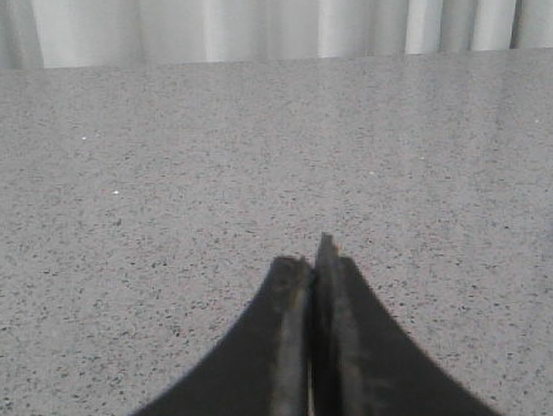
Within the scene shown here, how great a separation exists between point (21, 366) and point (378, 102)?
40.5 cm

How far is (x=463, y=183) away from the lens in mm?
471

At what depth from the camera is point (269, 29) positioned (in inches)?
28.53

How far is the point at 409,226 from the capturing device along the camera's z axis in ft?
1.395

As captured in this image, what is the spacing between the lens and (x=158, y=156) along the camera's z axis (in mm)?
522

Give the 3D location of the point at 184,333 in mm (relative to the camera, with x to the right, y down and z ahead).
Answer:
(-50, 69, 349)

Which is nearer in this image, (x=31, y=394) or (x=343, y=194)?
(x=31, y=394)

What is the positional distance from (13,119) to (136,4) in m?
0.206

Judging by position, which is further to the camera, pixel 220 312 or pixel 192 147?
pixel 192 147

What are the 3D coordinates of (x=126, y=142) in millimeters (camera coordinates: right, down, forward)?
(-131, -58, 546)

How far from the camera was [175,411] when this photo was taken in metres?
0.070

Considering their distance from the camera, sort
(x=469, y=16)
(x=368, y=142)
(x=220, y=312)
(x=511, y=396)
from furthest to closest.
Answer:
(x=469, y=16)
(x=368, y=142)
(x=220, y=312)
(x=511, y=396)

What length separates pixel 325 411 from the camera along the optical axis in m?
0.095

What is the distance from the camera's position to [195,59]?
28.54 inches

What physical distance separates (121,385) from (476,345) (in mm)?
185

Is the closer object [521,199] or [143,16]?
[521,199]

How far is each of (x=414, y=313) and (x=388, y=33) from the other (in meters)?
0.472

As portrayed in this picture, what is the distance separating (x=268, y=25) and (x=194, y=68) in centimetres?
10.4

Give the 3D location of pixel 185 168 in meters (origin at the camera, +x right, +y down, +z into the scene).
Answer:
(-0.074, -0.032, 0.505)

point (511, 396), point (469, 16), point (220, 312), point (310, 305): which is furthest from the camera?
point (469, 16)

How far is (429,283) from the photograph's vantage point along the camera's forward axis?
0.375 m

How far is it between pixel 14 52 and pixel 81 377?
0.518 m

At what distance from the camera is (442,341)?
13.19 inches
